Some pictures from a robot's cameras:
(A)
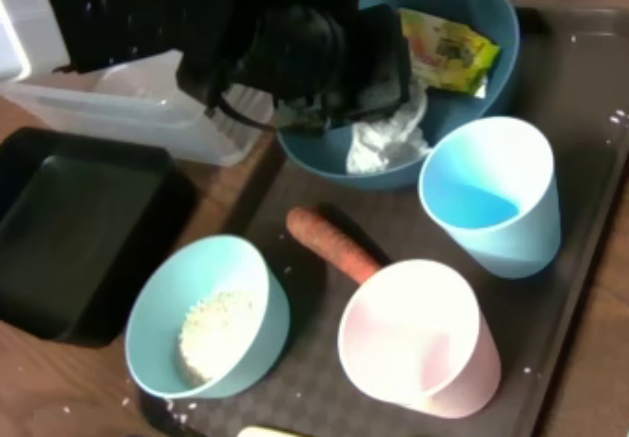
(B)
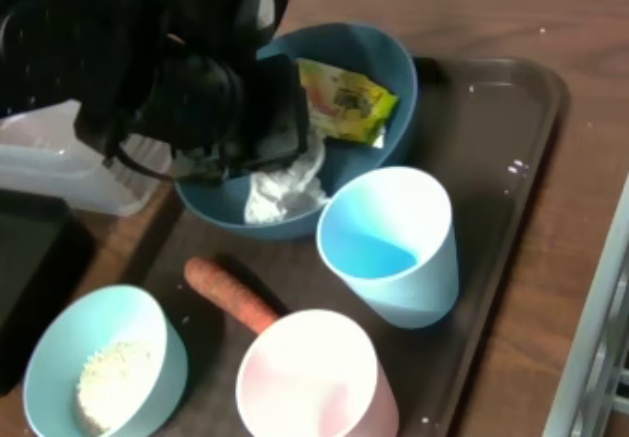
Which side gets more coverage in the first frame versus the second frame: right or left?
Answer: left
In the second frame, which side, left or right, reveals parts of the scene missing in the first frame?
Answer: right
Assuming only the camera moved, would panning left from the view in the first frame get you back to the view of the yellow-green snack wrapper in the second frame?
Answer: no
